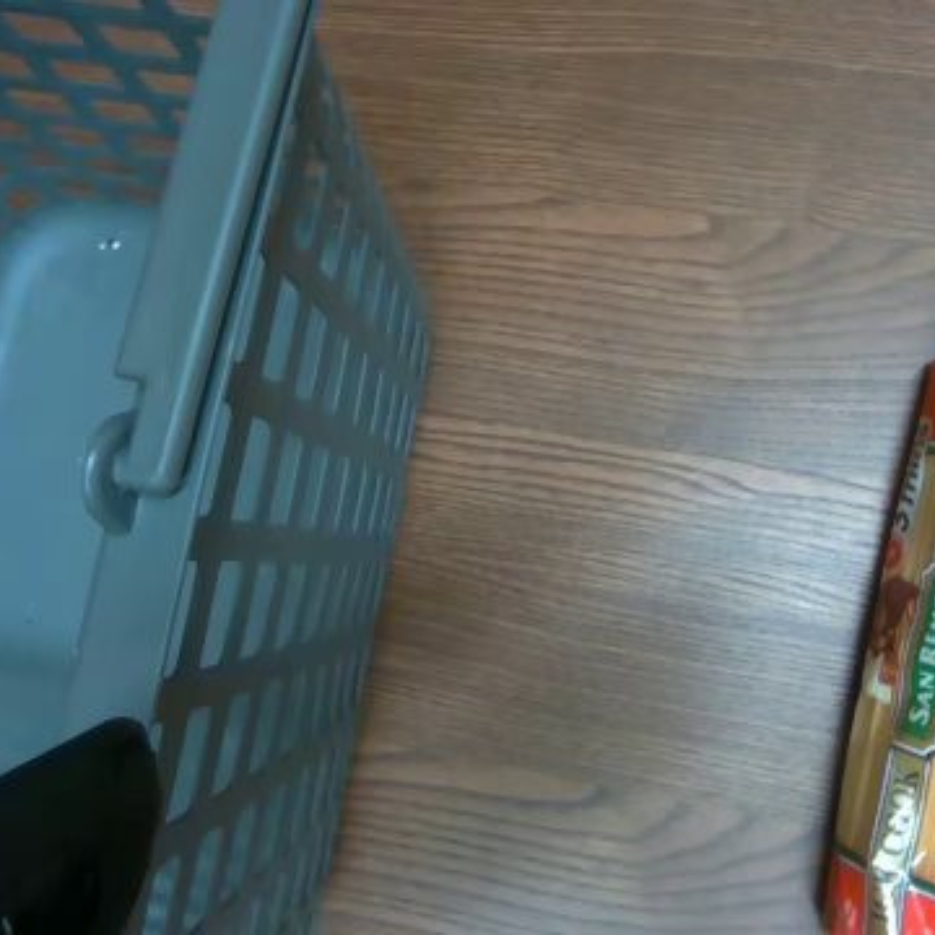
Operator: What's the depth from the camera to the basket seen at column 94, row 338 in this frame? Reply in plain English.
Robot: Maybe 429 mm.
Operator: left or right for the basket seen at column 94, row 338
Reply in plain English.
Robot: Left, I think.
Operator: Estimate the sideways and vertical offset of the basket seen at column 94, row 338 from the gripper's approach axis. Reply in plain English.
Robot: Move 251 mm left and 56 mm down.
